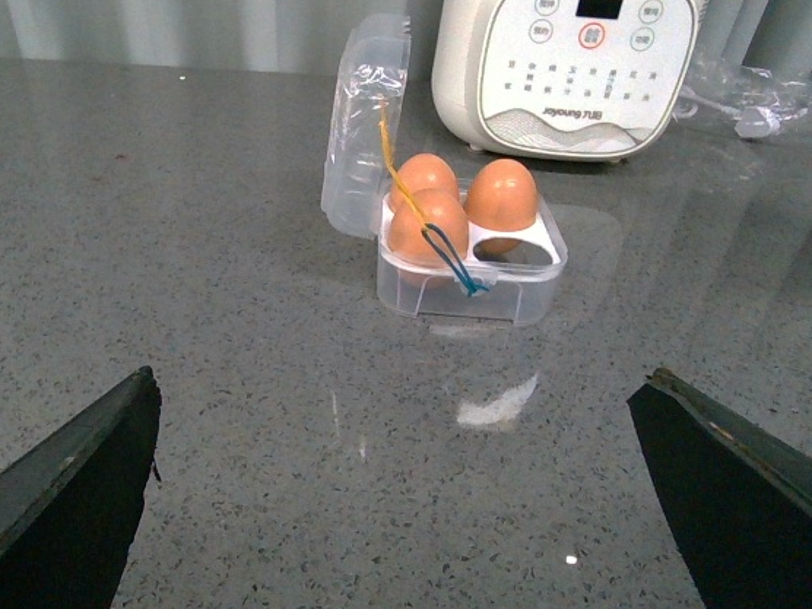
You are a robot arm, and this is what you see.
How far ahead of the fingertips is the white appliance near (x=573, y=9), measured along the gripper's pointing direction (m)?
0.378
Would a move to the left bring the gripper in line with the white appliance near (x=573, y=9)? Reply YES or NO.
NO.
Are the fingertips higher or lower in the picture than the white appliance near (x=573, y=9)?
Lower.
